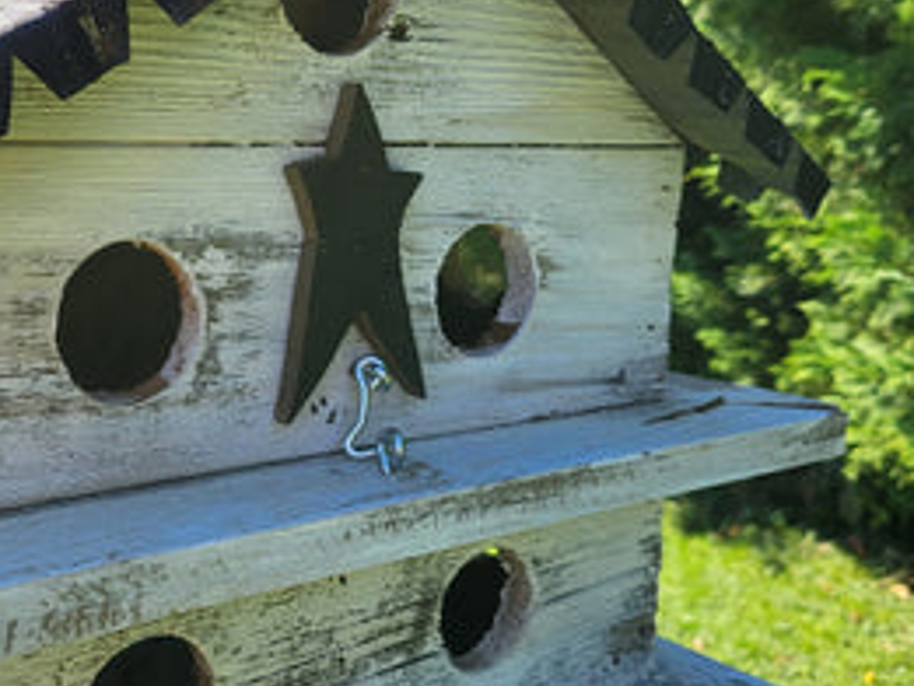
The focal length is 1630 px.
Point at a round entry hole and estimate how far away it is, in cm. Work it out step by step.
Position in the image: (127, 323)
Edge pixels: (110, 400), (145, 243)
Span in the image = sqrt((145 - 110)**2 + (400 - 243)**2) = 161 px
True span ~ 5.4 cm
Distance = focal length * true span / span in the image = 1630 * 5.4 / 161 = 54.7 cm
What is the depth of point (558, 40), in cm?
46.3
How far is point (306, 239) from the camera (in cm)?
41.2
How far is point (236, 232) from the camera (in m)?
0.401
